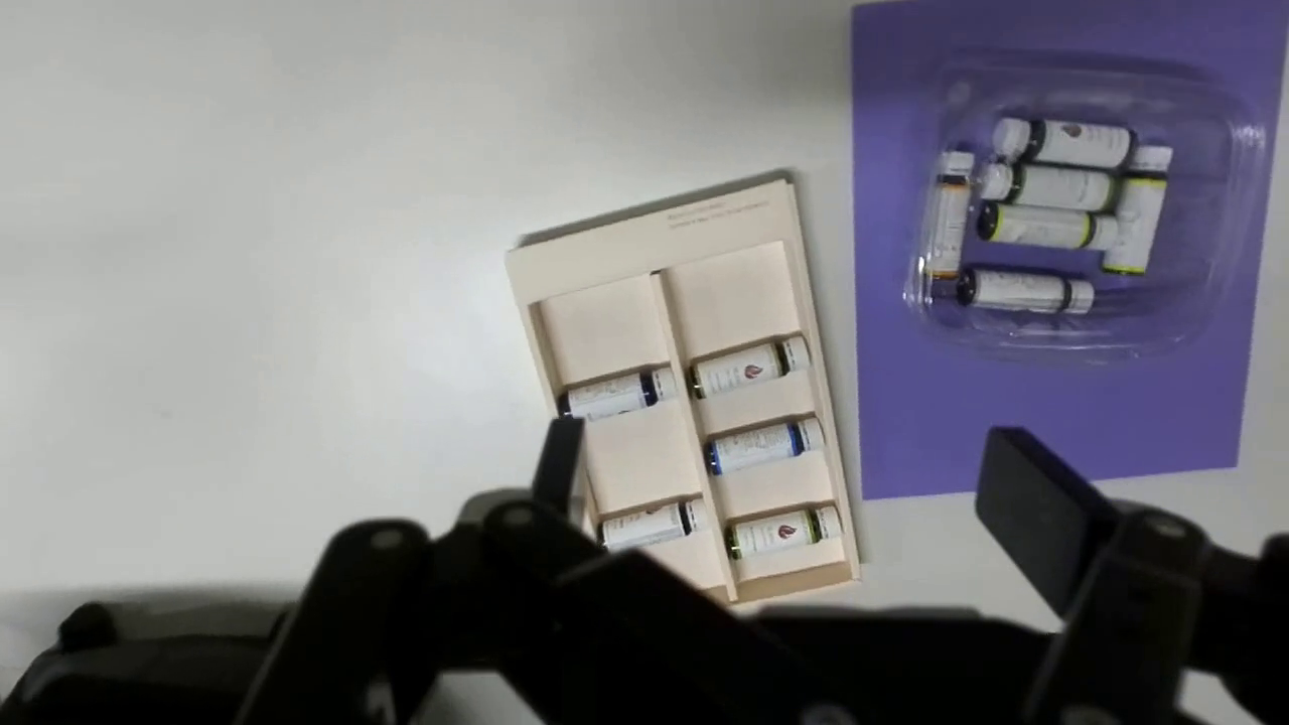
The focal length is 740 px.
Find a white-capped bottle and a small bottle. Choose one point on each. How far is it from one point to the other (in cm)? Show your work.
White-capped bottle: pixel (995, 290), depth ≈ 46.8 cm
Small bottle: pixel (758, 446), depth ≈ 50.0 cm
Gap across the image ≈ 17.8 cm
Depth gap = 50.0 - 46.8 = 3.2 cm
Total distance = √(gap across the image² + depth gap²) = √(17.8² + 3.2²) = 18.1 cm
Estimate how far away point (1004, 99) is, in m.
0.459
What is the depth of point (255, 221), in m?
0.493
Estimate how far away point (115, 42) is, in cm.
46.5
